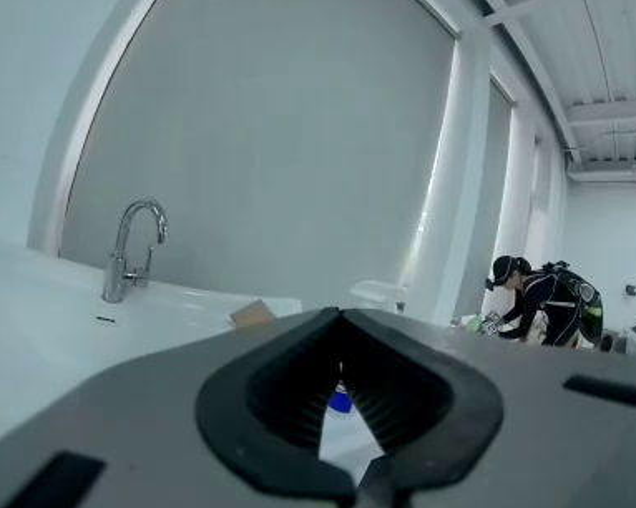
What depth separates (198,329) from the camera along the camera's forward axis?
59.0 cm

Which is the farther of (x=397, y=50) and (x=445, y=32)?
(x=445, y=32)

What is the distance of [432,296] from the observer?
4.373 ft

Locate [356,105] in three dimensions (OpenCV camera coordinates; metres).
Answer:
(0.166, -0.653, 0.963)

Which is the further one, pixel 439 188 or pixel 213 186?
pixel 439 188

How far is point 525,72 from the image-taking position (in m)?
1.444

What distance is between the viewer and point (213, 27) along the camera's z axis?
610mm

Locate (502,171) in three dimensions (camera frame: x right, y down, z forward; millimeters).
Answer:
(1626, -648, 1781)

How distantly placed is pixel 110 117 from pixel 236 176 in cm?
45.7

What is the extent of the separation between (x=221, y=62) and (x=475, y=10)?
1.796 metres

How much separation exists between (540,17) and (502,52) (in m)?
0.468

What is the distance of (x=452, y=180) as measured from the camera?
1.271m

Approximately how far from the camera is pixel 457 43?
119.3 cm

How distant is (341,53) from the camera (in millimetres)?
856

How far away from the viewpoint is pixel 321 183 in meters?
0.981

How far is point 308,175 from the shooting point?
3.099 ft

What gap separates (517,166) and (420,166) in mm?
1373

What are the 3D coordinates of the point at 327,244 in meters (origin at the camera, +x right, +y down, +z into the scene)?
(0.042, -0.038, 1.073)

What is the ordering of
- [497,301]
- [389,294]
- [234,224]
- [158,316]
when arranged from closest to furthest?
[389,294]
[158,316]
[234,224]
[497,301]

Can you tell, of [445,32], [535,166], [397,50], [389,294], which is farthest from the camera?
[535,166]

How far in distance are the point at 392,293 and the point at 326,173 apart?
70.8 centimetres

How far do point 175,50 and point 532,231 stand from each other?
330.9cm

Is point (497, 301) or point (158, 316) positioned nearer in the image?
point (158, 316)
